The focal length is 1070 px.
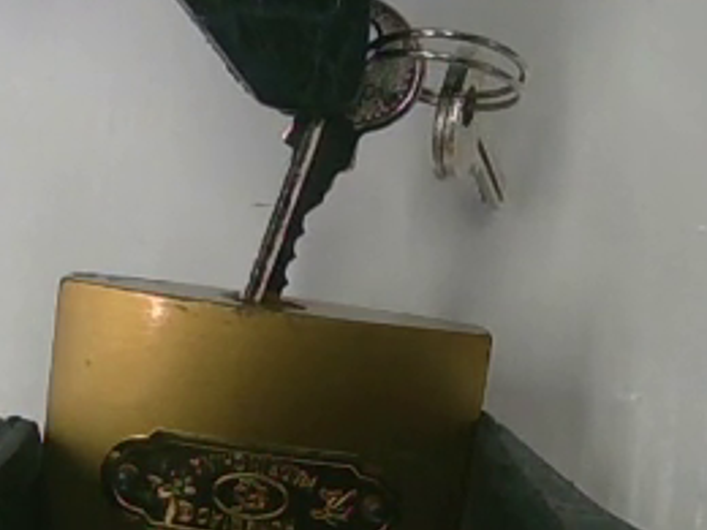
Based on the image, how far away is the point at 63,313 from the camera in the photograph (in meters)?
0.136

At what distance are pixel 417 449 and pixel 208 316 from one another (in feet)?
0.103

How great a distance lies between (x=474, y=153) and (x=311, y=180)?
0.071 m

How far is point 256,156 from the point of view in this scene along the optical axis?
217mm

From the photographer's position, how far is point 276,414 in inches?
5.26

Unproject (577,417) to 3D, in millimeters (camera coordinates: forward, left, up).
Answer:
(190, -39, -27)

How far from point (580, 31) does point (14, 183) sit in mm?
121

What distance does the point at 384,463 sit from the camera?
0.135m

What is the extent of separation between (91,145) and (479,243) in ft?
0.282

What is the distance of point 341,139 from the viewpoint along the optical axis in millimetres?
137

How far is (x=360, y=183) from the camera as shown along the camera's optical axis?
210mm

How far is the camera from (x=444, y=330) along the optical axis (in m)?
0.136

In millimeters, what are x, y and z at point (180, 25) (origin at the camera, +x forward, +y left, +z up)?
(228, 38, 51)

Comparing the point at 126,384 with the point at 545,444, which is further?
the point at 545,444

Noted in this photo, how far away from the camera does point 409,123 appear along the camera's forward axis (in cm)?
21.1

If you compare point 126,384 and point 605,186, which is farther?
point 605,186

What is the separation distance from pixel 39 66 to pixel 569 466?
141mm

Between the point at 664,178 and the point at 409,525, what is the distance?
0.298ft

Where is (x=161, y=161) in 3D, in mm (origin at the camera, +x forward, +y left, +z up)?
(222, 41, 21)

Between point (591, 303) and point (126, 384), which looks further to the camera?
point (591, 303)

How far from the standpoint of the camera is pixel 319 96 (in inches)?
5.03
